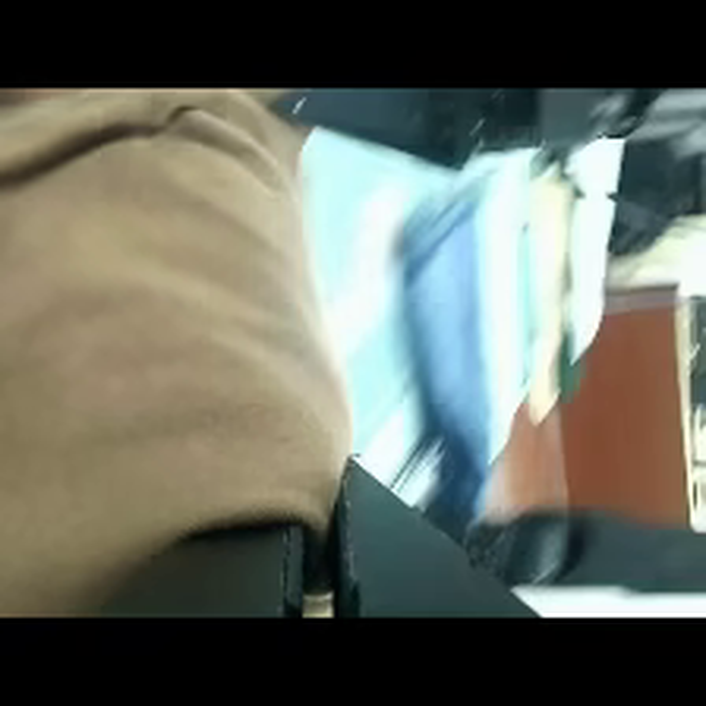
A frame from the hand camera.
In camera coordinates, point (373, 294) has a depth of 663 millimetres.
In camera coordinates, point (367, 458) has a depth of 649 millimetres.
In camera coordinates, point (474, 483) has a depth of 770 millimetres.
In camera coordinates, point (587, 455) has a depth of 1555 millimetres.
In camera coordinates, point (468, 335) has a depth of 823 millimetres.
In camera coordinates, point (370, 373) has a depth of 658 millimetres.
